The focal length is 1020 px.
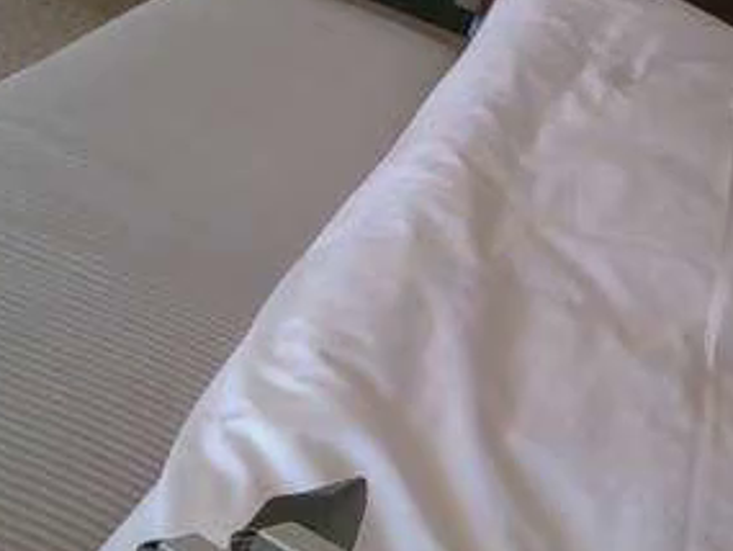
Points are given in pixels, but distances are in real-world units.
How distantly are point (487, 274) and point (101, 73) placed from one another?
2.180ft

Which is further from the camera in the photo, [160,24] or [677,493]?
[160,24]

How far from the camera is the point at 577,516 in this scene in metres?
0.62

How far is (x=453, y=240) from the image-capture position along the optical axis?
0.85 metres

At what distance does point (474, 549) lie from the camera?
587 mm

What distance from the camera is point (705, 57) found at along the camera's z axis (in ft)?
4.50

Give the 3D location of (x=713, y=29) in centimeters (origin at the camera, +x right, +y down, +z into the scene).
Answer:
(52.8, -37.6, 148.1)

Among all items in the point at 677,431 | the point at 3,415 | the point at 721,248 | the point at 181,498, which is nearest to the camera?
the point at 181,498

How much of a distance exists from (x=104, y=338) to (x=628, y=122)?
60.6 centimetres

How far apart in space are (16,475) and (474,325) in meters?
0.34

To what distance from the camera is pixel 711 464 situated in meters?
0.68

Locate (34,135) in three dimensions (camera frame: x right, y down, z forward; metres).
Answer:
(-0.342, -0.148, 1.139)

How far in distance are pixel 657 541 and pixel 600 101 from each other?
0.68 metres

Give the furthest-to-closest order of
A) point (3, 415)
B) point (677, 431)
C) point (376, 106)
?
point (376, 106) → point (3, 415) → point (677, 431)

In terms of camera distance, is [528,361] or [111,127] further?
[111,127]

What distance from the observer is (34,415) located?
830 mm

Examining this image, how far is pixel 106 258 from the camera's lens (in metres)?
1.00

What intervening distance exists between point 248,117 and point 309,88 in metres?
0.14

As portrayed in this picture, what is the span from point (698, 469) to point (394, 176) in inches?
17.80

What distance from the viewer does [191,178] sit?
45.35 inches

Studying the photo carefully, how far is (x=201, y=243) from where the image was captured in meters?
1.06

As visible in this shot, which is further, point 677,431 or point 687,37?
point 687,37

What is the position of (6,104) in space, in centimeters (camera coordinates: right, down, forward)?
(-38.5, -18.7, 118.3)
